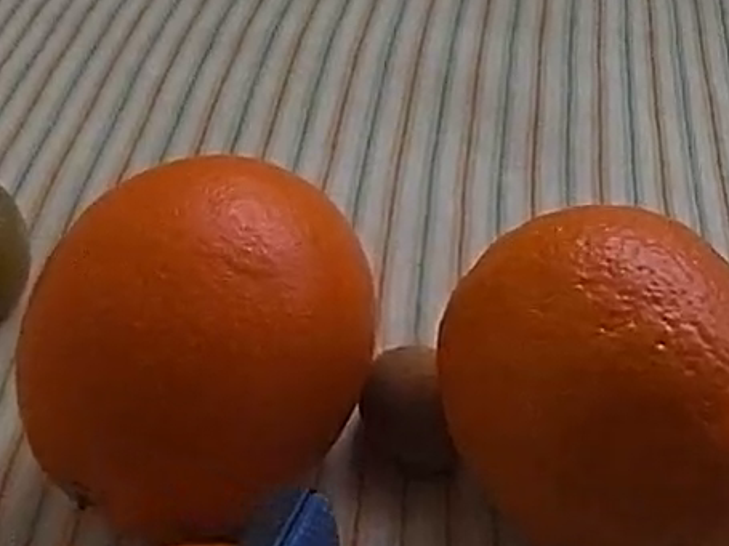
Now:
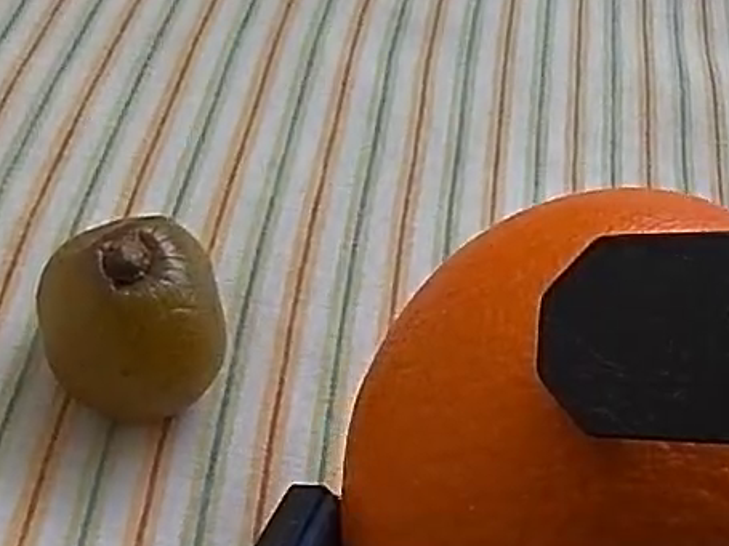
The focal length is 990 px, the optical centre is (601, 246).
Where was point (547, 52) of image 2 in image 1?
[330, 49]
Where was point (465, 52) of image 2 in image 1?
[261, 56]
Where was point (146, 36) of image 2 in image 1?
[16, 71]
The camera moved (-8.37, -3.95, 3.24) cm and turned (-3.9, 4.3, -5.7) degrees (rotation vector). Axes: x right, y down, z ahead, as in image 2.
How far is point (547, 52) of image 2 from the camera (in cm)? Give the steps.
In image 1: (330, 49)
Lens distortion: too large to triangulate
Depth ~ 24.8 cm
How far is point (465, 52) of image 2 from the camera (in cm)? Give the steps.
In image 1: (261, 56)
Lens distortion: too large to triangulate
Depth ~ 23.9 cm
